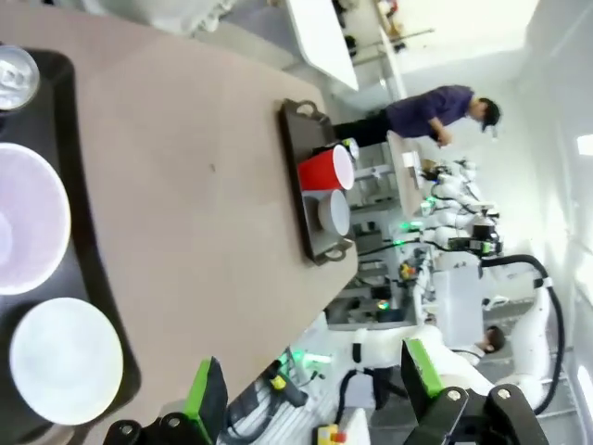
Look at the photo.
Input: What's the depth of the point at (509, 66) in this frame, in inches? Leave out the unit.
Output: 128.7
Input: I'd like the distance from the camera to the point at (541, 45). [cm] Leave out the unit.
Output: 275.6
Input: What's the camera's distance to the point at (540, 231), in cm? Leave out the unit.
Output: 337.2
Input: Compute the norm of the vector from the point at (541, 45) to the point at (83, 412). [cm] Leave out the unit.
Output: 473.3
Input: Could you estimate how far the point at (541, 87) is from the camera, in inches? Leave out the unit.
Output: 118.7
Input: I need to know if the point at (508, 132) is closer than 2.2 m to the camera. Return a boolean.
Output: false
